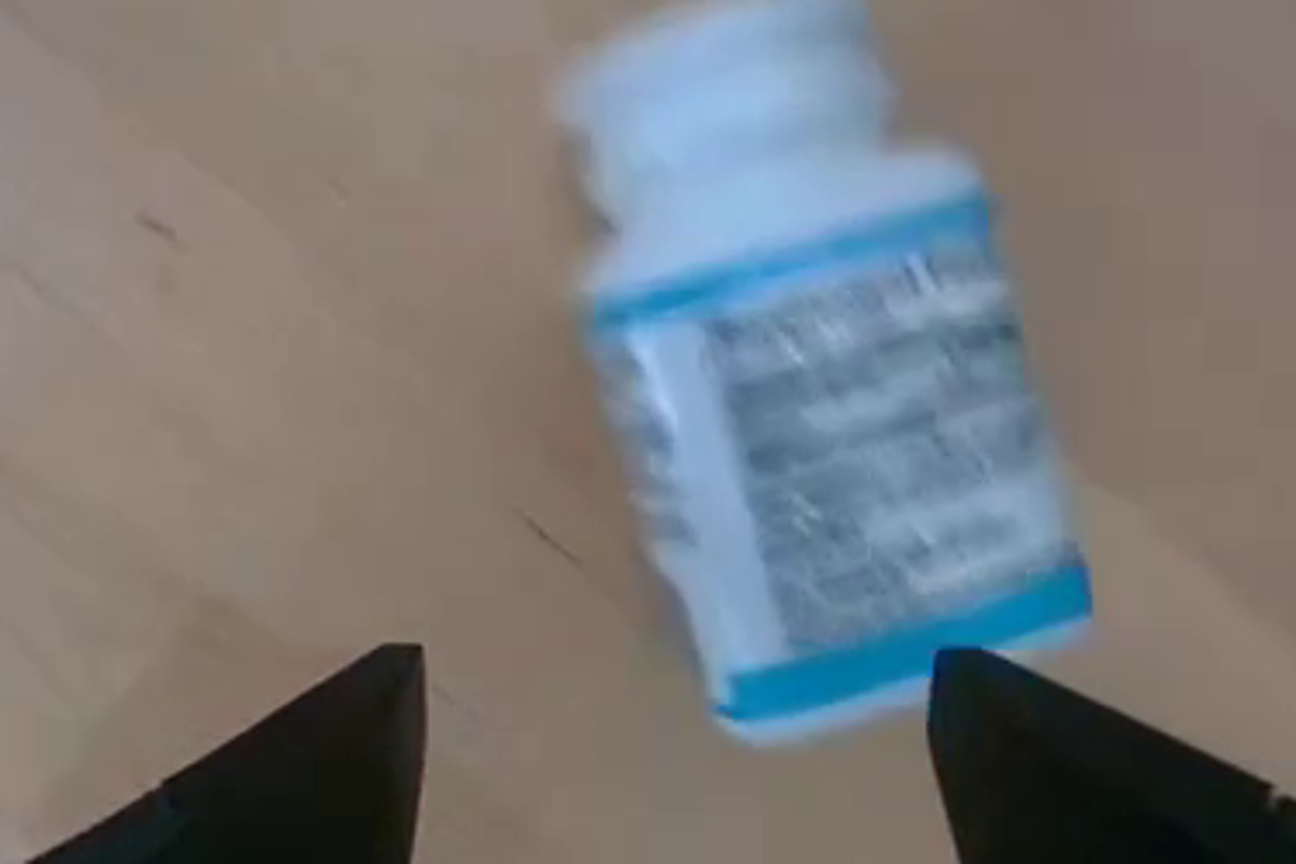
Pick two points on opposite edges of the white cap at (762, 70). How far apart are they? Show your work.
Actual span ≈ 4.1 cm
Edge pixels: (574, 130), (871, 36)
Apparent span = sqrt((871 - 574)^2 + (130 - 36)^2) = 312 px
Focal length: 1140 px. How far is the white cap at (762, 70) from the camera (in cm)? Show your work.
Depth = focal length * actual span / apparent span = 1140 * 4.1 / 312 = 15.0 cm
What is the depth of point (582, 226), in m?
0.16
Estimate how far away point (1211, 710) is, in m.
0.17
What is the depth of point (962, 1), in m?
0.16
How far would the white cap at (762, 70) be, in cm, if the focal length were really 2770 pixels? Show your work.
Depth = focal length * actual span / apparent span = 2770 * 4.1 / 312 = 36.4 cm
